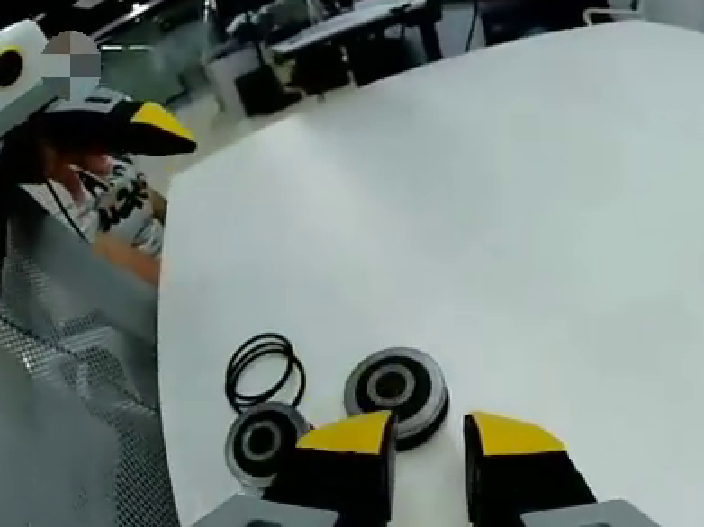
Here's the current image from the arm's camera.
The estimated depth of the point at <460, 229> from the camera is 23.1 centimetres.
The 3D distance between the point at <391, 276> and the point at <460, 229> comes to 5.4 centimetres.
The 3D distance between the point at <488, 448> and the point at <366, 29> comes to 64.8 centimetres.
